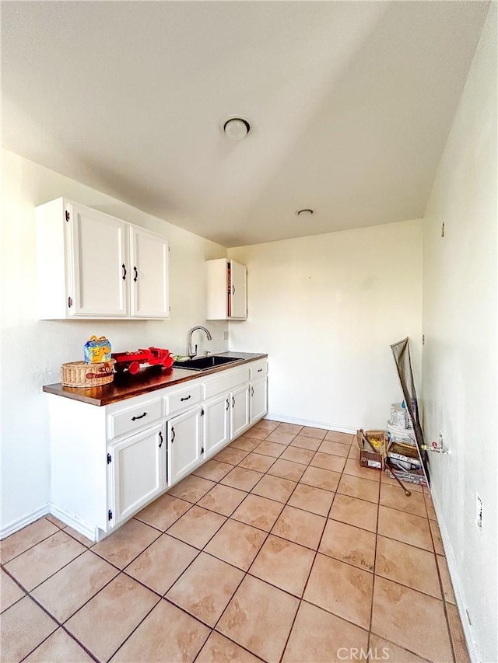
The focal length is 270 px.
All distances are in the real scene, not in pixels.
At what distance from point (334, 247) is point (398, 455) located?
222 centimetres

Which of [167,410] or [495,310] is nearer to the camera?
[495,310]

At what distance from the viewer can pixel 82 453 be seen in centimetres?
167

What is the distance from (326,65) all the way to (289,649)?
7.80 ft

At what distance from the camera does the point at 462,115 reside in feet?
4.20

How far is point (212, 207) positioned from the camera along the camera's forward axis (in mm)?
2508

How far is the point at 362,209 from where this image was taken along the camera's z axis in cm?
256

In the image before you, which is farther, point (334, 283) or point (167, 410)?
point (334, 283)

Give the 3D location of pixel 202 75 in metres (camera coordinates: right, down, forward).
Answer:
(-0.20, -1.10, 1.17)

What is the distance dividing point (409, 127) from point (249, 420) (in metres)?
2.84

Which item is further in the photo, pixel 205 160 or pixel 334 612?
pixel 205 160

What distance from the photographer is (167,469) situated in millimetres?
2002

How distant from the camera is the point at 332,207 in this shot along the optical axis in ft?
8.25

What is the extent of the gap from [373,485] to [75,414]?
2252 mm

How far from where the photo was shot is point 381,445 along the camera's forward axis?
2533 mm

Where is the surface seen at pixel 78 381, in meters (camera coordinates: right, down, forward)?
(-1.10, 0.32, 1.77)

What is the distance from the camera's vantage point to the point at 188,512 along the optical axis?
1.89 meters

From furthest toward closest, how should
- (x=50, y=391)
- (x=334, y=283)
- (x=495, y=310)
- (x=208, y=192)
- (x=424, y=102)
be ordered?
(x=334, y=283) → (x=208, y=192) → (x=50, y=391) → (x=424, y=102) → (x=495, y=310)

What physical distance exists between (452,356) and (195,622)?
1.76m

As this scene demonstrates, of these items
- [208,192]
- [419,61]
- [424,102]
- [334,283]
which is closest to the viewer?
[419,61]

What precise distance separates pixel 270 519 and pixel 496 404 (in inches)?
60.4

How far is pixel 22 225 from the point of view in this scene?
69.0 inches

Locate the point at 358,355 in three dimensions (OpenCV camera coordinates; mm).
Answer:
(1228, 271, 3082)
